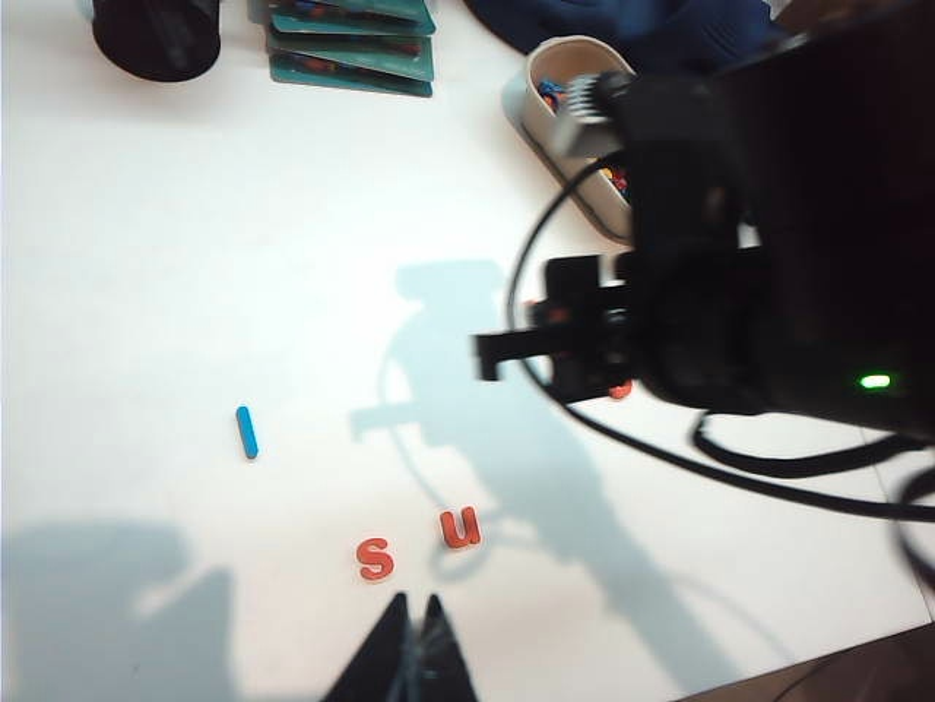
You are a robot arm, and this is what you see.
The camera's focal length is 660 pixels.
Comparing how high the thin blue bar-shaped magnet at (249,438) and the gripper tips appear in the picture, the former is higher.
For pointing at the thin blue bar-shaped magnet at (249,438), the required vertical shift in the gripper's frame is down.
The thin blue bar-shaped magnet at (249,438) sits 32.6 cm from the gripper's fingertips.
